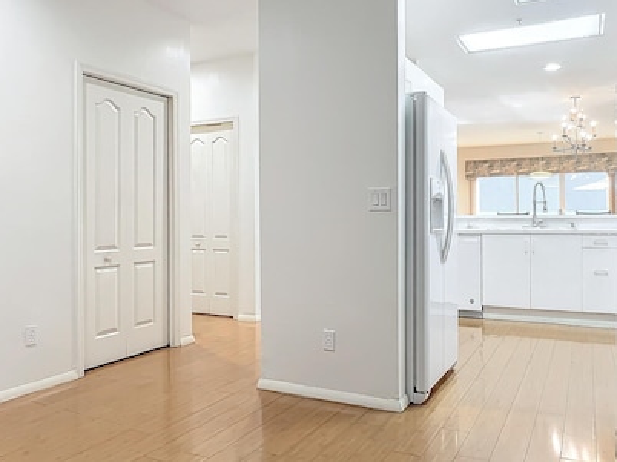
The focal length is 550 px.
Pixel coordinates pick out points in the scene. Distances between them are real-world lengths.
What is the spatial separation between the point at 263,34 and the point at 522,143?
9546mm

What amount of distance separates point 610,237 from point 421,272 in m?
3.08

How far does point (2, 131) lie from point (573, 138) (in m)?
7.38

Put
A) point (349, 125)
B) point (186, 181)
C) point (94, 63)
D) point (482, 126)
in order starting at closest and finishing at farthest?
point (349, 125) → point (94, 63) → point (186, 181) → point (482, 126)

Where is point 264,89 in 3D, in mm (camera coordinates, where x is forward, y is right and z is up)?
(3559, -283, 915)

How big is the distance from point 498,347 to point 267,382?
2214 mm

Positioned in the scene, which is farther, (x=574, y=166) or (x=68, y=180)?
(x=574, y=166)

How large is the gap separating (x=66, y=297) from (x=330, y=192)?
1.97 m

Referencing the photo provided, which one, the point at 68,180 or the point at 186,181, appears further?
the point at 186,181

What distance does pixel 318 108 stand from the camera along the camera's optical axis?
337cm

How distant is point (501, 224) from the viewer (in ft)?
22.8

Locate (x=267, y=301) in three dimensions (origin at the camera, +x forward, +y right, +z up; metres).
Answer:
(3.58, -0.26, -0.45)

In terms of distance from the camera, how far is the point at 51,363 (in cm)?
369

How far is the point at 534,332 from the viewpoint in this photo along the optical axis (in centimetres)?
536

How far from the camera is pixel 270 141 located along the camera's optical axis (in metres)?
3.56

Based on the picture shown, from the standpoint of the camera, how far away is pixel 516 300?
19.2ft

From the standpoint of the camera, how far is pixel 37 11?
3.59 meters

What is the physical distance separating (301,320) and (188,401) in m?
0.84

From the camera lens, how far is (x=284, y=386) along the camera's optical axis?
3521mm

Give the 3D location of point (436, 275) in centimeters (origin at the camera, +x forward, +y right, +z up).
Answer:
(347, 80, -27)

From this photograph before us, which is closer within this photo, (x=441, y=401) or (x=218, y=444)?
(x=218, y=444)

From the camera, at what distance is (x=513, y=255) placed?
5.84 m

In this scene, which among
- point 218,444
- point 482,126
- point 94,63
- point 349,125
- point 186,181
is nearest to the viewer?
point 218,444
